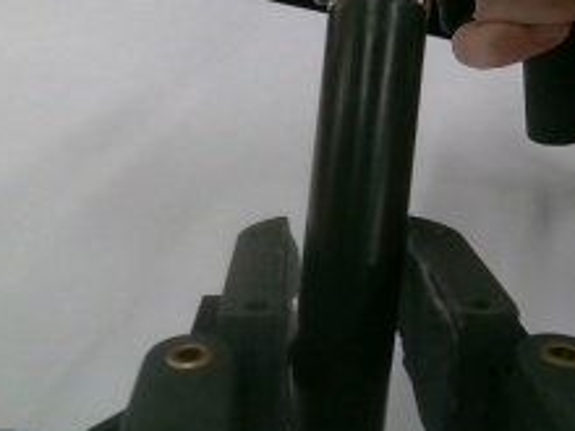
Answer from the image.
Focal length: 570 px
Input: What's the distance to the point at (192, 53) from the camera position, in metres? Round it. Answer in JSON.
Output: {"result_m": 0.41}
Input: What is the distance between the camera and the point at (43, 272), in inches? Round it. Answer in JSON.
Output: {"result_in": 9}
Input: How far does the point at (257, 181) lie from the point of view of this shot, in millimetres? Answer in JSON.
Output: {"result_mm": 289}
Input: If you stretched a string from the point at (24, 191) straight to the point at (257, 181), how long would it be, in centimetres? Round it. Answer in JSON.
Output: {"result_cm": 11}
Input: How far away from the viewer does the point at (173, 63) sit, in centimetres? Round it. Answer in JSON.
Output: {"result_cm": 39}
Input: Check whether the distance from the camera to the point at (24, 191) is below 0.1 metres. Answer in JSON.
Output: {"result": false}
